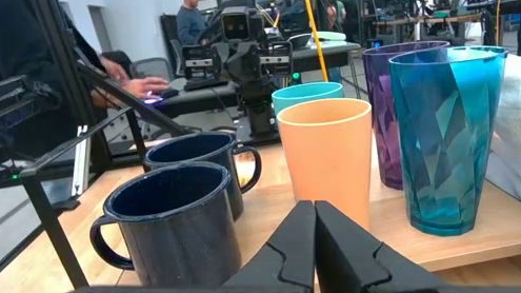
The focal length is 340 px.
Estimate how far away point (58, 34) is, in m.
0.66
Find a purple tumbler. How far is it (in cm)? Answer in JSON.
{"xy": [377, 56], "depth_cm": 36.2}
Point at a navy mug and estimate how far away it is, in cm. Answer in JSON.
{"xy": [153, 219], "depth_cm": 23.8}
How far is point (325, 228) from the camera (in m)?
0.09
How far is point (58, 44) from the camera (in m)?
0.66
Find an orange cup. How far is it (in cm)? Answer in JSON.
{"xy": [325, 125], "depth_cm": 24.1}
